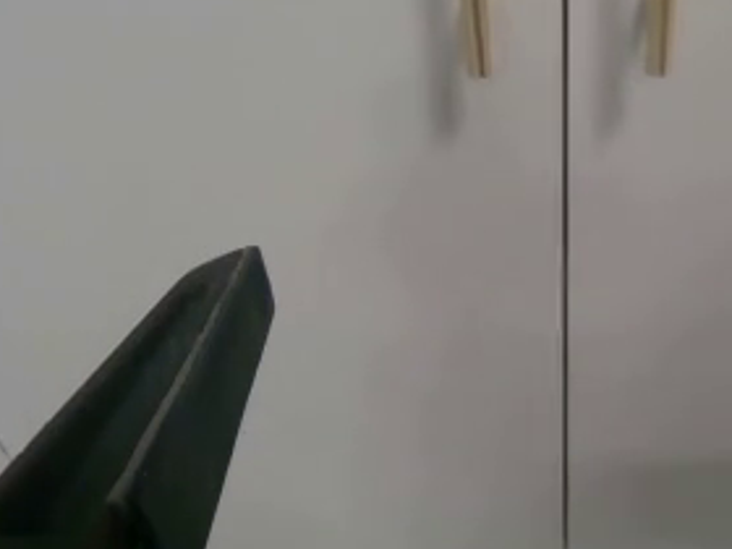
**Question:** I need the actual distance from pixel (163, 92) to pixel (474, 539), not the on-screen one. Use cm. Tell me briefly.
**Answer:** My estimate is 41.8 centimetres.

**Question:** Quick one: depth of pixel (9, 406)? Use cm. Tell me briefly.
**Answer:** The camera is 61.7 centimetres from pixel (9, 406).

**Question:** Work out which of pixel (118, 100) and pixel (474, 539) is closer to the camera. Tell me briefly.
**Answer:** The nearer one is pixel (118, 100).

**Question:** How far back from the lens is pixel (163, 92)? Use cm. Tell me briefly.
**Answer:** Pixel (163, 92) sits about 45.0 centimetres away.

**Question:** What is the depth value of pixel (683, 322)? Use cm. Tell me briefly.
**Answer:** Roughly 50.1 centimetres.

